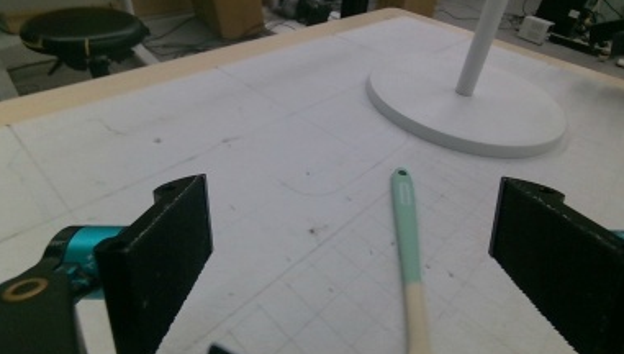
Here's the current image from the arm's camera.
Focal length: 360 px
The surface at x=275, y=12 lies at a distance from the brush near x=408, y=251 of about two thousand four hundred ninety-seven millimetres.
Along the camera's viewing axis, the brush near x=408, y=251 is two hundred twenty-one millimetres out.
The surface at x=275, y=12 has a depth from the camera of two thousand four hundred nine millimetres.
